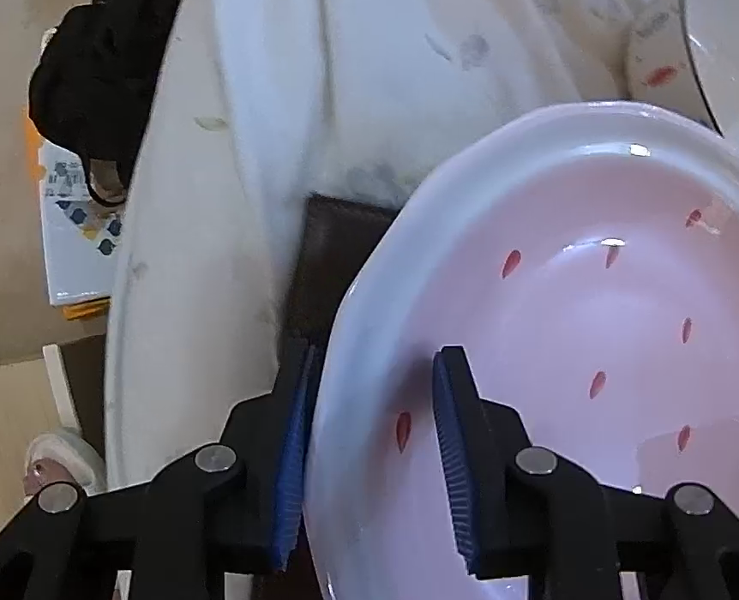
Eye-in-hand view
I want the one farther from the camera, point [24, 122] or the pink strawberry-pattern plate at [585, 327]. point [24, 122]
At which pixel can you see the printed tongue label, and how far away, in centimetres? No printed tongue label visible
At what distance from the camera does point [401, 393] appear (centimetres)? 12
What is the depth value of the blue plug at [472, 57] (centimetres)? Not in this picture
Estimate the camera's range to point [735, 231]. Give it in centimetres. 15
